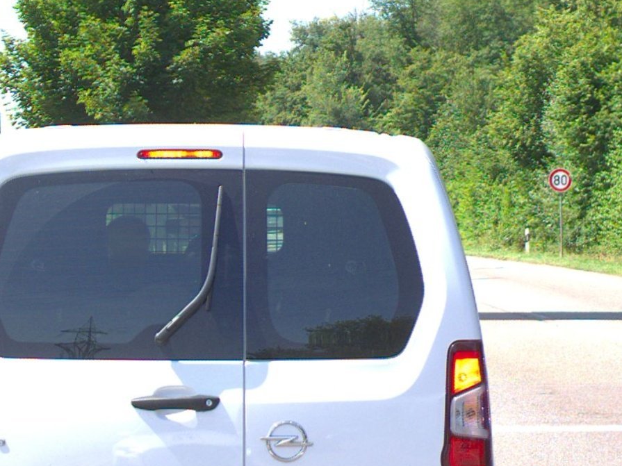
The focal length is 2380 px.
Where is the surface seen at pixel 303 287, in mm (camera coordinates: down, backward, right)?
(153, -6655, -22)

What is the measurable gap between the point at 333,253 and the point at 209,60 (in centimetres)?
3982

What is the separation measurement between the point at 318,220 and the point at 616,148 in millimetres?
63564

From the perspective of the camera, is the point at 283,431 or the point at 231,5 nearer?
the point at 283,431

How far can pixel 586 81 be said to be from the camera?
2823 inches

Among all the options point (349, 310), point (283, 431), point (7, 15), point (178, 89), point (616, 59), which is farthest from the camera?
point (616, 59)

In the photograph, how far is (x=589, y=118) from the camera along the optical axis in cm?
7179

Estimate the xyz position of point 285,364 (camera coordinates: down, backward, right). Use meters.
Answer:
(0.36, -6.62, -0.07)

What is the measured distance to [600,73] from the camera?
234ft

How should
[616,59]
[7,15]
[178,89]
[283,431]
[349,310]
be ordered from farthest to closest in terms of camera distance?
[616,59]
[178,89]
[7,15]
[349,310]
[283,431]

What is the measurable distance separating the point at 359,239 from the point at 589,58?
6574cm

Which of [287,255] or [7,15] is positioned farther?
[7,15]

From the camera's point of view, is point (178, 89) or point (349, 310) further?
point (178, 89)

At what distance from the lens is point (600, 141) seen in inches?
2830

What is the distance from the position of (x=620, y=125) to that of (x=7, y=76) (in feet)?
106

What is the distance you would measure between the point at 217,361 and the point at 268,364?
0.52ft

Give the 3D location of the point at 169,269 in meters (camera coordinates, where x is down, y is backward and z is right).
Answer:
(0.13, -8.13, -0.48)

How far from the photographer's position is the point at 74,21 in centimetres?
4953

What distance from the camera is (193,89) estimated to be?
48.2m

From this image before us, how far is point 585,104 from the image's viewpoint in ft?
236

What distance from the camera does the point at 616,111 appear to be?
70.7 metres

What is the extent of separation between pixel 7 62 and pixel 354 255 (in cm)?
3573

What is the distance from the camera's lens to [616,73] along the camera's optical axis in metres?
71.5
